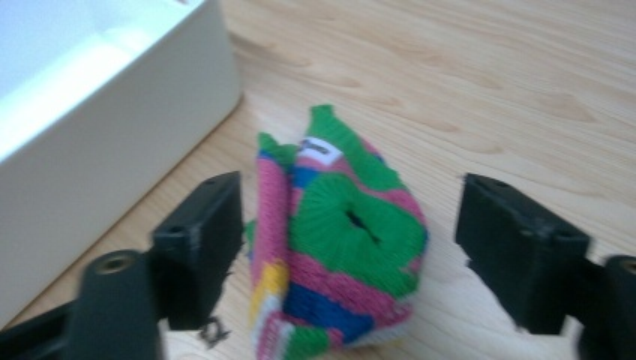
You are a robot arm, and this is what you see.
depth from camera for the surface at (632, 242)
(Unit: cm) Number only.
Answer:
19.6
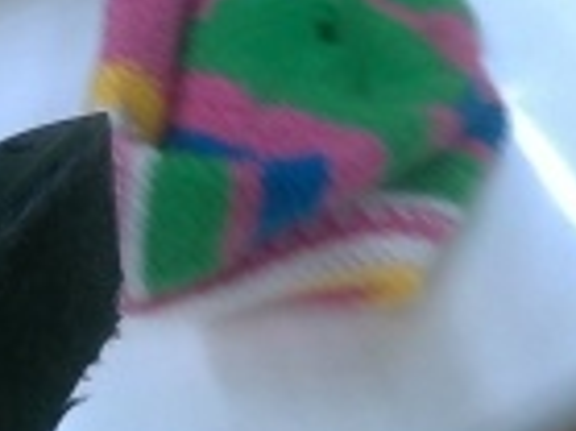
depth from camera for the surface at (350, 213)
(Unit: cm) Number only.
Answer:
21.7
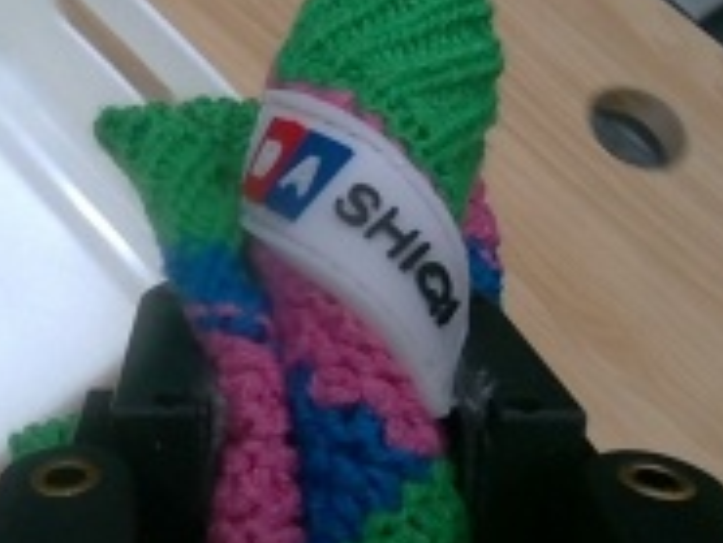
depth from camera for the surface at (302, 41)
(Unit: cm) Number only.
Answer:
9.2
